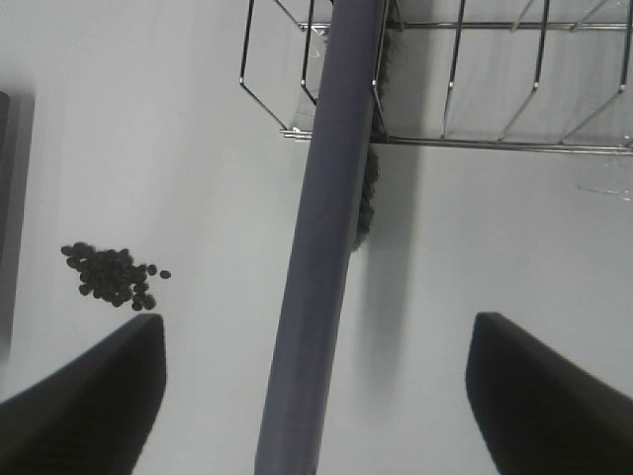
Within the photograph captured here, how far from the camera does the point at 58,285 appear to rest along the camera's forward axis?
409 mm

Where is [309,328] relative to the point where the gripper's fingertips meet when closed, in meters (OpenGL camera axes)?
(-0.004, -0.019, -0.112)

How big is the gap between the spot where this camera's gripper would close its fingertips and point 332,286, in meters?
0.119

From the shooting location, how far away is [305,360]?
0.230 m

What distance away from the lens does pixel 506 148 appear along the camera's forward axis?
33.4cm

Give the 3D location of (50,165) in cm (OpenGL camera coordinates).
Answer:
(-21.9, 4.5, -41.1)

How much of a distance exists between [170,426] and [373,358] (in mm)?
168

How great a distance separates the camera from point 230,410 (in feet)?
1.227

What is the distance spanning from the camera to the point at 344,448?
0.355 metres

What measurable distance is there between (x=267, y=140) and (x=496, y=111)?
0.162 m

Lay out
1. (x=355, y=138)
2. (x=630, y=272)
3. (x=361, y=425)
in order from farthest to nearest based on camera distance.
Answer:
(x=361, y=425), (x=630, y=272), (x=355, y=138)

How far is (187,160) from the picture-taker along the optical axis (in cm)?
38.5

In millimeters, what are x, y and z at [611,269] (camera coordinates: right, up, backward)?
(188, -31, -319)

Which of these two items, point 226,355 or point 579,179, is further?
point 226,355

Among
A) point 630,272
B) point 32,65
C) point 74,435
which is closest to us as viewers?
point 74,435

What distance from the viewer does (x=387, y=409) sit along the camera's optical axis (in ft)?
1.143

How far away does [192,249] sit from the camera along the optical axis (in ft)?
1.257

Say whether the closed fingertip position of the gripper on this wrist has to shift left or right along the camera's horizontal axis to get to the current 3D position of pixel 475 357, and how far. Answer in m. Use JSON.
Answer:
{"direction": "right", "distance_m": 0.037}

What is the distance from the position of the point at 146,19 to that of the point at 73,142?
0.379ft

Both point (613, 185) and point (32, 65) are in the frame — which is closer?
point (613, 185)

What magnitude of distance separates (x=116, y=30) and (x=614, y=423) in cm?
42.4

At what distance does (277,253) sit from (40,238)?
205 mm

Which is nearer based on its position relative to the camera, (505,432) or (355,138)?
(505,432)

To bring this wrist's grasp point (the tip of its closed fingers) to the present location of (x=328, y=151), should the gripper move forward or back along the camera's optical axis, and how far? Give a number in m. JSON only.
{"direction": "forward", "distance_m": 0.126}

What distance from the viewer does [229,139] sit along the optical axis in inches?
14.86

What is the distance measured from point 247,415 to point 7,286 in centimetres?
23.2

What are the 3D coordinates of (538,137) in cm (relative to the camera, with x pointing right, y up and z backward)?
(14.7, 5.5, -33.0)
